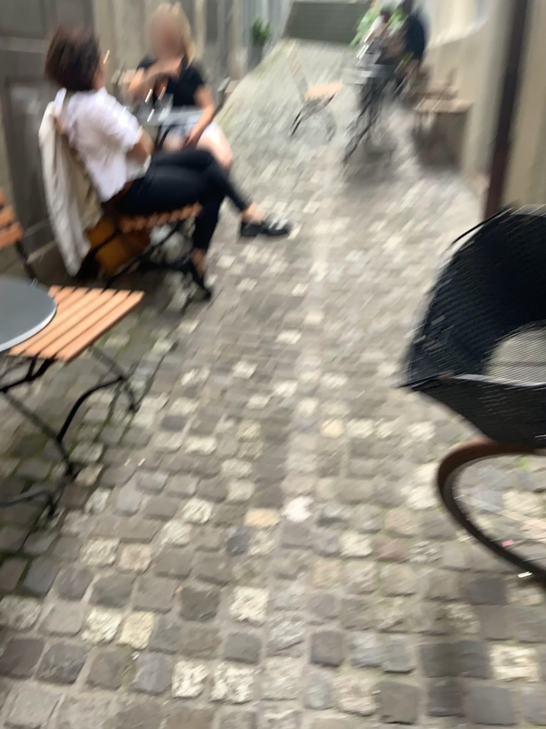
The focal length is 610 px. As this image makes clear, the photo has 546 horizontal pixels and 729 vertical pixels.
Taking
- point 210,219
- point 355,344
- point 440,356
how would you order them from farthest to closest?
point 210,219
point 355,344
point 440,356

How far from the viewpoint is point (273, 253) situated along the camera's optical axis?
369 centimetres

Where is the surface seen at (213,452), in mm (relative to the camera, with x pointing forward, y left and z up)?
(2102, 202, -331)

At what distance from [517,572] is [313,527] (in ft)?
1.90

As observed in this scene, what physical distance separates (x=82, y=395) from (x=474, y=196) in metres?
3.41

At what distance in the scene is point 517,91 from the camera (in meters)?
3.47

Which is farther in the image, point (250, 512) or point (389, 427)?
point (389, 427)

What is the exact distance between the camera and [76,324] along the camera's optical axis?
1895mm

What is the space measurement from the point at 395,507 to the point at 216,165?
191 centimetres

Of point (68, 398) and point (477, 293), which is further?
point (68, 398)

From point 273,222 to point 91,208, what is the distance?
3.01ft

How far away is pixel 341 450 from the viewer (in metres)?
2.13

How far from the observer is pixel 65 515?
182 centimetres

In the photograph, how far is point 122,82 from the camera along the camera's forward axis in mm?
3434

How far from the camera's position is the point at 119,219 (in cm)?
287

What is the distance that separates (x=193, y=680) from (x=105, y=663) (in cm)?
21

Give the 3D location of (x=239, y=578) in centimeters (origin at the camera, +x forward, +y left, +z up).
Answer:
(166, 9, -60)

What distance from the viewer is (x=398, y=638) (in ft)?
4.95

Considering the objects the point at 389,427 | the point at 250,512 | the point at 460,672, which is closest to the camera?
the point at 460,672

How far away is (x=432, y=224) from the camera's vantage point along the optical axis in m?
4.09

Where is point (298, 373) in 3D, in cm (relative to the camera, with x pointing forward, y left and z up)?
(255, -11, -7)

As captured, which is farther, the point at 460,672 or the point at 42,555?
the point at 42,555

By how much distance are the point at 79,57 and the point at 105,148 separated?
0.37 metres
